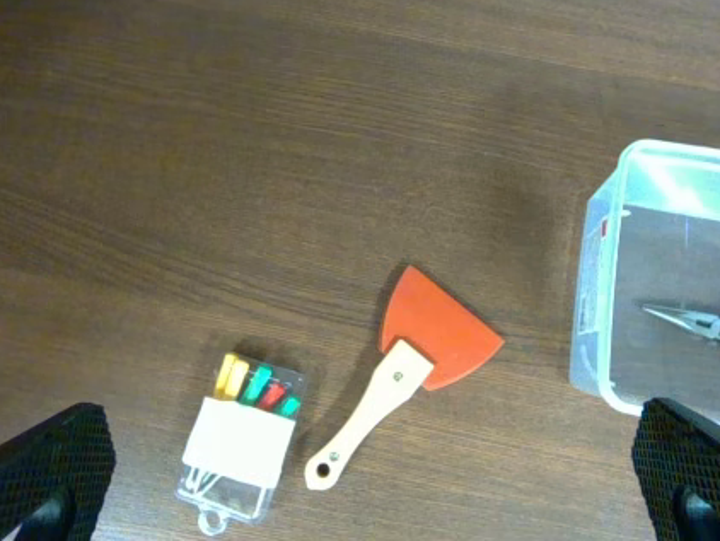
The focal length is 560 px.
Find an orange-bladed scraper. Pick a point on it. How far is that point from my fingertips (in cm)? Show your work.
Where the fingertips would meet: pixel (371, 431), depth: about 9.5 cm
Orange-bladed scraper: pixel (437, 342), depth: about 43.9 cm
Forward = object depth - fingertip depth = 43.9 - 9.5 = 34.4 cm
Right of the fingertips: about 4.9 cm
Down from the fingertips: about 5.1 cm
Distance = sqrt(forward^2 + right^2 + down^2) = sqrt(34.4^2 + 4.9^2 + 5.1^2) = 35.1 cm
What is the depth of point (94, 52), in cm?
52.0
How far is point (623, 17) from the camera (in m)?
0.520
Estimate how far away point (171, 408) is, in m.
0.438
